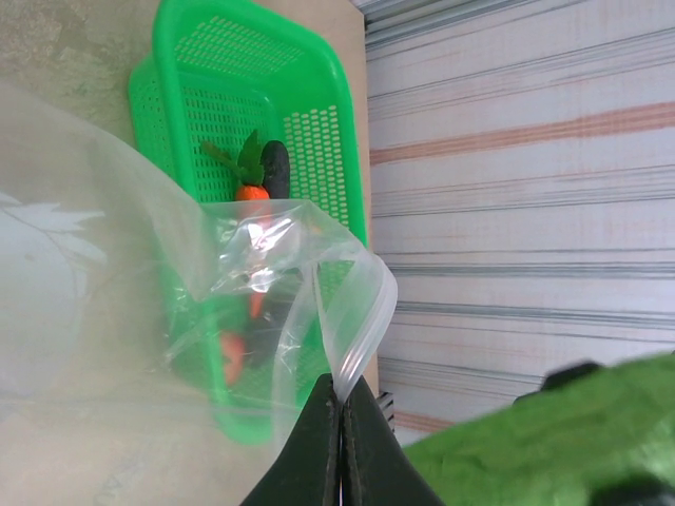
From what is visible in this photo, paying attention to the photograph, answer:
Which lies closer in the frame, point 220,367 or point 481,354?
point 220,367

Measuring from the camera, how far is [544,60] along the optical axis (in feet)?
2.15

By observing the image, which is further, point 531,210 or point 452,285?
point 452,285

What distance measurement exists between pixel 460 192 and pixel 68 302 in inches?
24.44

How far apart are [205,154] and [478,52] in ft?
1.76

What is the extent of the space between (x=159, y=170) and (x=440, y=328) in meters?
0.59

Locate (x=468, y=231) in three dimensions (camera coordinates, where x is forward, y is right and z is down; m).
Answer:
(0.733, 0.242, -0.034)

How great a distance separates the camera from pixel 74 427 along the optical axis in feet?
1.02

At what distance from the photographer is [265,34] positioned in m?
0.38

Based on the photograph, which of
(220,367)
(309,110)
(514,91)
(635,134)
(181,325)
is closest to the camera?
(220,367)

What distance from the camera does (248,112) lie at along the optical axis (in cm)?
47.5

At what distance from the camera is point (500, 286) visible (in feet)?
2.33

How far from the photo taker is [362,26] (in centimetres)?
74.2

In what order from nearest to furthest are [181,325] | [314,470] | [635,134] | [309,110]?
[314,470]
[181,325]
[309,110]
[635,134]

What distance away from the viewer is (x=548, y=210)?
2.187 ft

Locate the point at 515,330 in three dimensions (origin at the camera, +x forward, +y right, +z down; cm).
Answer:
(70.1, 31.2, 13.7)

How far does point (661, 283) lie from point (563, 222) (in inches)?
6.16

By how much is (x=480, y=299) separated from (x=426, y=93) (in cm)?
39.0

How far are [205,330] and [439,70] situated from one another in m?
0.64

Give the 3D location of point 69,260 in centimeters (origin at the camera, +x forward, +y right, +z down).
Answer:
(31.7, -20.6, 0.8)

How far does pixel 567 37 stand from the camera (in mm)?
638

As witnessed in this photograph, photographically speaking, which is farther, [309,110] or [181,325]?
[309,110]

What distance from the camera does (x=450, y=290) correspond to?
75.4 centimetres
